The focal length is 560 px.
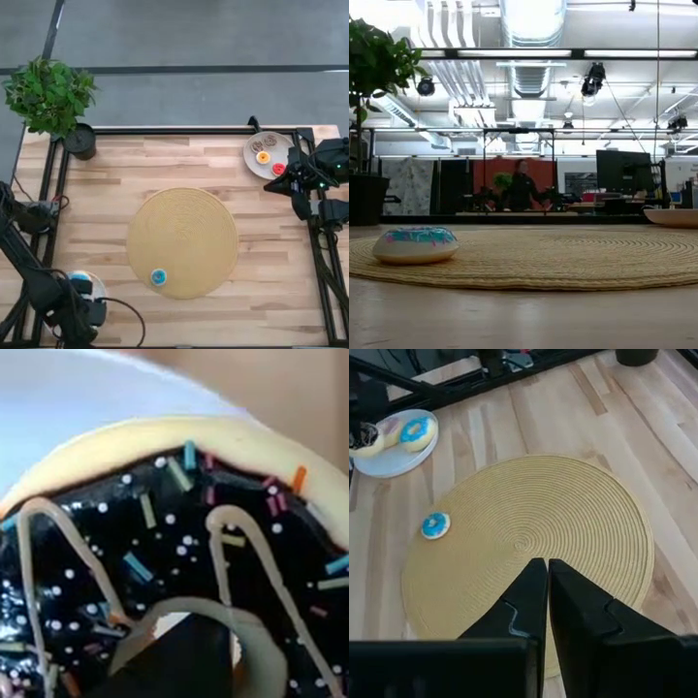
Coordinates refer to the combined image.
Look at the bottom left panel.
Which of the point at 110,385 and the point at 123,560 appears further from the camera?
the point at 110,385

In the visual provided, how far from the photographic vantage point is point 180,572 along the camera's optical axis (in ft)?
0.273

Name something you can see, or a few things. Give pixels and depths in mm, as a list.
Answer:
- chocolate donut [180,538]: 82 mm

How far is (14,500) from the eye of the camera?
3.47 inches

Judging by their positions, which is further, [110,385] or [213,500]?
[110,385]

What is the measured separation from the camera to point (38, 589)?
0.088 meters

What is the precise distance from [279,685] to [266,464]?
0.112 feet

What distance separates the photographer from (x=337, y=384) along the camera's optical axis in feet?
0.551

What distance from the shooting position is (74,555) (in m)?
0.085

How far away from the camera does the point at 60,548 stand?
86mm

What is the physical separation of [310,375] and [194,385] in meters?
0.046

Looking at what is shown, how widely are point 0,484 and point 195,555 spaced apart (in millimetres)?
90

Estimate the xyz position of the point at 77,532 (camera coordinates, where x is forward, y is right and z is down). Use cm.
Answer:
(8.5, -1.4, 0.1)

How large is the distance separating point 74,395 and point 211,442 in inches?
3.08

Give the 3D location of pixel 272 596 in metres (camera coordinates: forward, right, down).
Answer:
(0.081, 0.015, 0.011)

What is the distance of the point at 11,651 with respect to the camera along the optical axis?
3.62 inches

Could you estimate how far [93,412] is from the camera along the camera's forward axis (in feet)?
0.495
